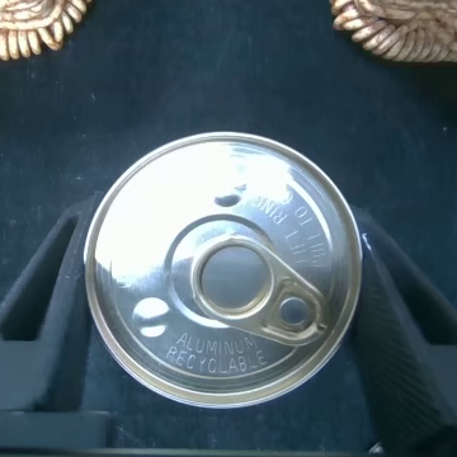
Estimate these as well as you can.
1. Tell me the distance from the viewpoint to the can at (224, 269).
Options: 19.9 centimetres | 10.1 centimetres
10.1 centimetres
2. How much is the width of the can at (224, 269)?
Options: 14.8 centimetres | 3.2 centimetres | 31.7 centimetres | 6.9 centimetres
6.9 centimetres
